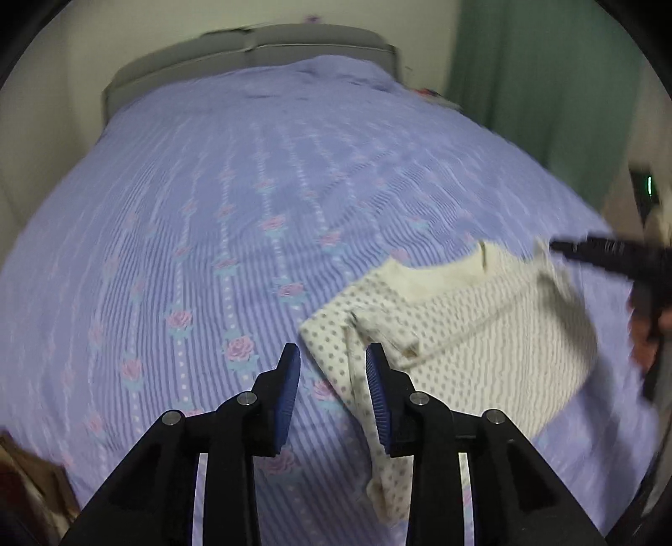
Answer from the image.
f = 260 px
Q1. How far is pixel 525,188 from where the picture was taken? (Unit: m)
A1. 0.387 meters

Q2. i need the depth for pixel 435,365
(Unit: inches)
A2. 6.7 inches

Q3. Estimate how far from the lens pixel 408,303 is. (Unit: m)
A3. 0.200 meters

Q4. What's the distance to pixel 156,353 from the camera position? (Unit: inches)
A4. 6.6 inches

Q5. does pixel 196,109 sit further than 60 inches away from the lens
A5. no

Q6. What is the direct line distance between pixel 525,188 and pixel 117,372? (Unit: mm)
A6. 671 millimeters

